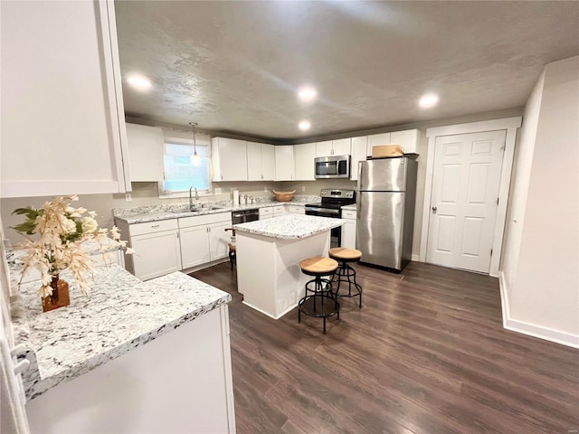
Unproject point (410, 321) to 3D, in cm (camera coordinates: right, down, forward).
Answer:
(120, 104, 240)

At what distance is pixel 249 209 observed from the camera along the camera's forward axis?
437 centimetres

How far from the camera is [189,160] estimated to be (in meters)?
4.08

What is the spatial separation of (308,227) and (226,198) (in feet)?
8.89

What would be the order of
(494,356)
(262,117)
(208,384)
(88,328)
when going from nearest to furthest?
(88,328), (208,384), (494,356), (262,117)

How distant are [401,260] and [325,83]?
2.67 metres

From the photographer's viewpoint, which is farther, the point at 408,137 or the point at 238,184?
the point at 238,184

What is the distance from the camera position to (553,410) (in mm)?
1484

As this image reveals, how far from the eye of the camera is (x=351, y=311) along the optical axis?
2.59m

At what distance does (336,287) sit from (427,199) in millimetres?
2132

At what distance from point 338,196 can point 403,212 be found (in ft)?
4.50

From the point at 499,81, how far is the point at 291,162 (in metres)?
3.49

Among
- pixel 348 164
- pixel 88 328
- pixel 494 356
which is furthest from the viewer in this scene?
pixel 348 164

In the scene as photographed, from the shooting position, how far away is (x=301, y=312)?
258 cm

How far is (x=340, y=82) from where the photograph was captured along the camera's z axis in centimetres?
222

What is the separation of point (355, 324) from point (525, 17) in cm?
249

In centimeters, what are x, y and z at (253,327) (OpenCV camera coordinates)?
(-34, 107, 233)

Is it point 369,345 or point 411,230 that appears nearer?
point 369,345

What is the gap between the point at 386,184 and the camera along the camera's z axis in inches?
140

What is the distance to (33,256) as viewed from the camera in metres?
0.89

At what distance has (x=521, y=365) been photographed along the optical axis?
1.84 metres

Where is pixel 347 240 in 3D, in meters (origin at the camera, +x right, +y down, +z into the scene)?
(1.01, 0.40, 4.17)

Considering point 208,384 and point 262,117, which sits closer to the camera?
point 208,384
